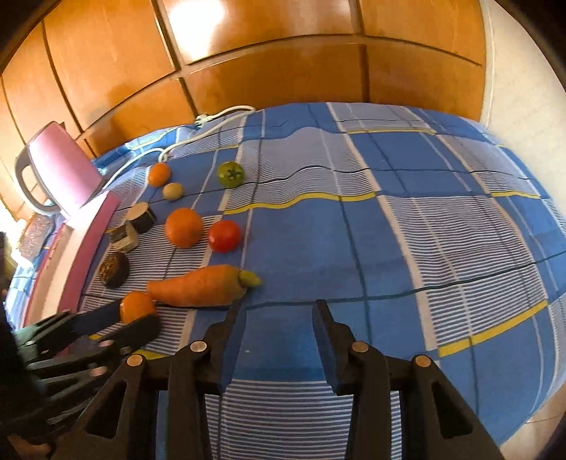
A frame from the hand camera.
Moving at the same steady speed straight from the camera, which could the gripper reach first, the carrot or the green tomato at (230,173)? Answer: The carrot.
Starting at the camera, which would the arm touch after the longer straight move, the green tomato at (230,173) or the carrot? Answer: The green tomato.
